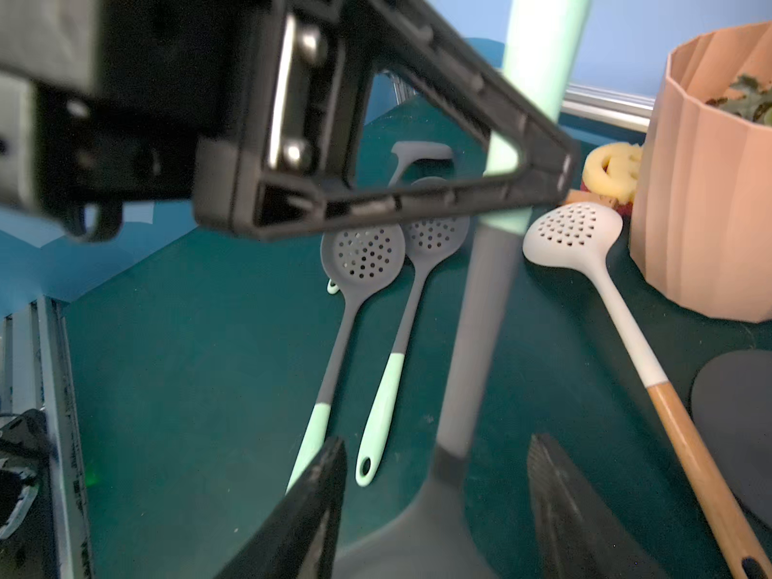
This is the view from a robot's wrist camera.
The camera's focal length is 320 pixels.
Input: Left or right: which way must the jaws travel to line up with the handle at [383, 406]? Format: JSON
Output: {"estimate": "left"}
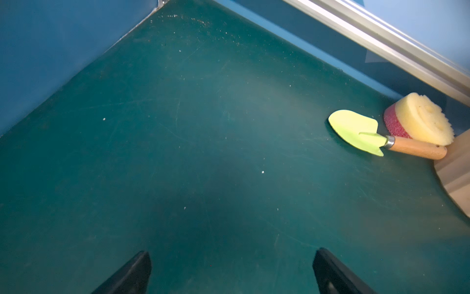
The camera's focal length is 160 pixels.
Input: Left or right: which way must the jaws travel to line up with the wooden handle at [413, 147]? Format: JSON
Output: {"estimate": "right"}
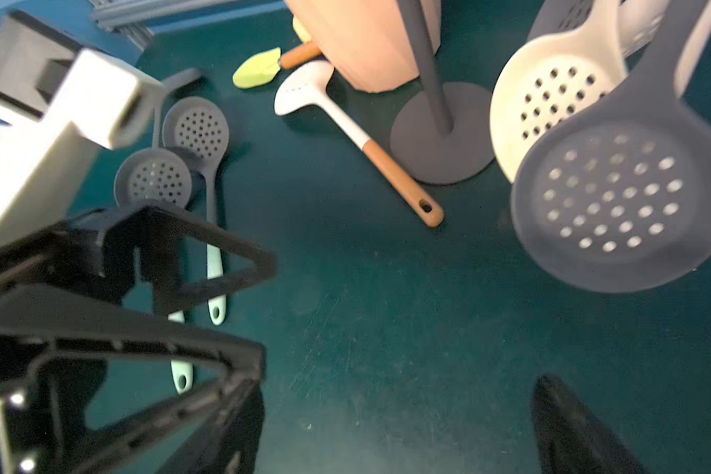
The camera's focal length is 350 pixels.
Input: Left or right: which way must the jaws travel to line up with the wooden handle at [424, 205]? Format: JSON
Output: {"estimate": "right"}
